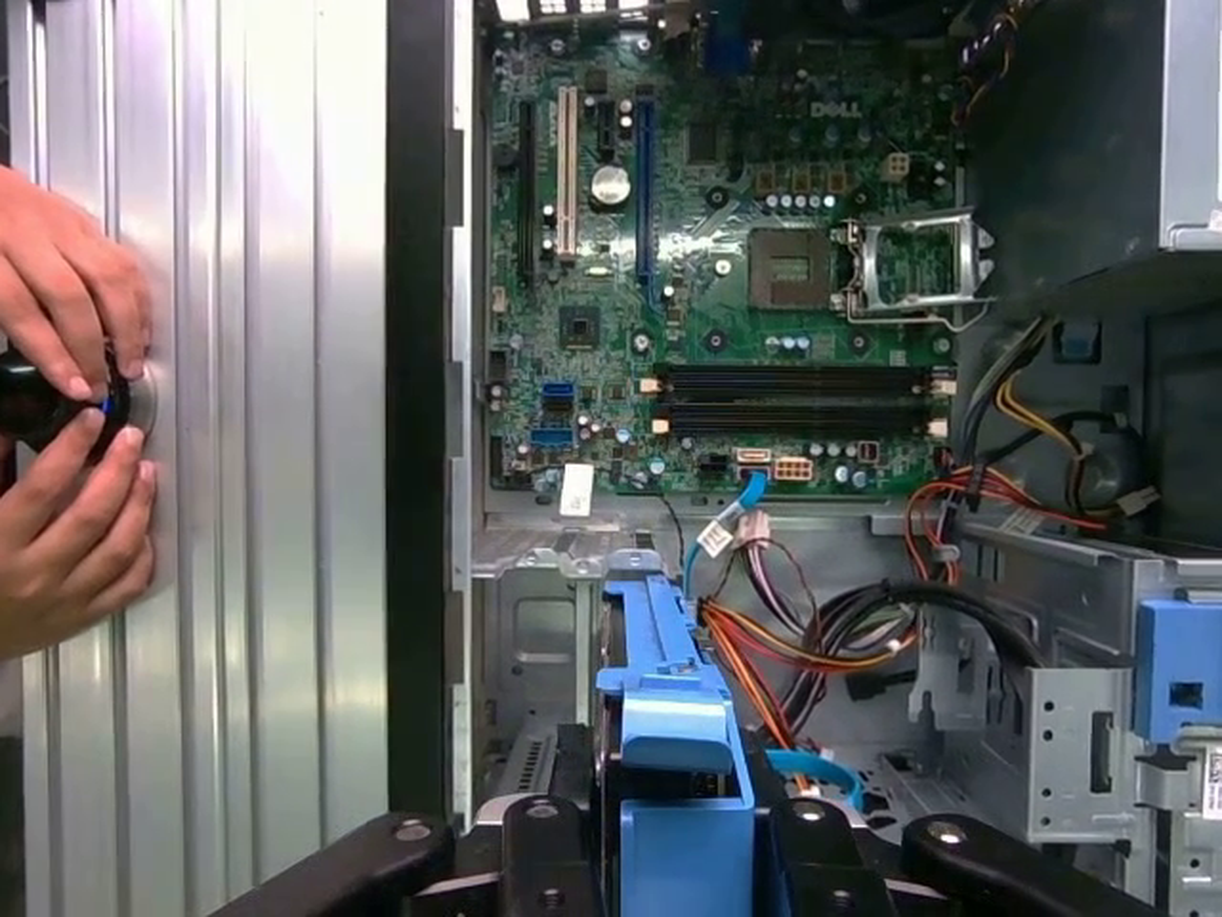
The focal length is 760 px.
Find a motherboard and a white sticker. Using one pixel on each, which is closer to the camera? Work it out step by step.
Motherboard: pixel (680, 182), depth ≈ 39.6 cm
White sticker: pixel (579, 476), depth ≈ 34.2 cm
Comparison: 34.2 < 39.6
Closer: white sticker
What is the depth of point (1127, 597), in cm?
25.6
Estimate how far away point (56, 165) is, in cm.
41.7
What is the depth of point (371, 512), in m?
0.423
